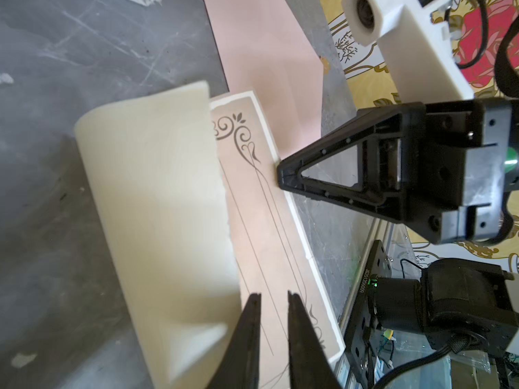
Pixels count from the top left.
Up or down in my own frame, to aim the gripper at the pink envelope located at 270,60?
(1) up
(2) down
1
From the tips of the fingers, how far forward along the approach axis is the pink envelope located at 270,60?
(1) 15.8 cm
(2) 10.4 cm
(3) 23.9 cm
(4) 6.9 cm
3
